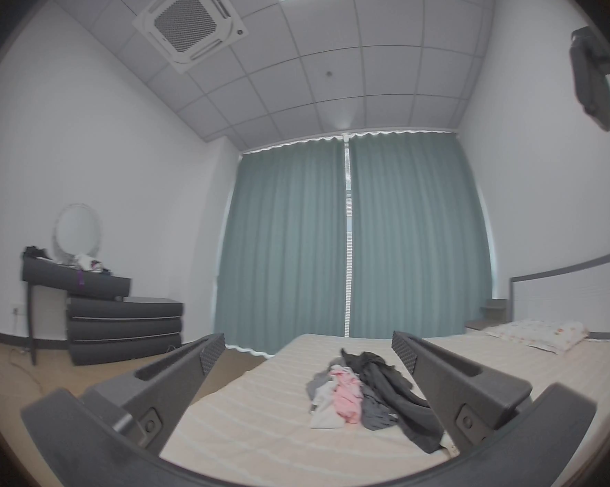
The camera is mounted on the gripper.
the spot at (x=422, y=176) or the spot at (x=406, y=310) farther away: The spot at (x=422, y=176)
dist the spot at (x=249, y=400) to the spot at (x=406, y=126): 306 cm
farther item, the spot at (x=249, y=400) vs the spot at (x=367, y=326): The spot at (x=367, y=326)
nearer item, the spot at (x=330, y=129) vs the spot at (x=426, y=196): The spot at (x=426, y=196)
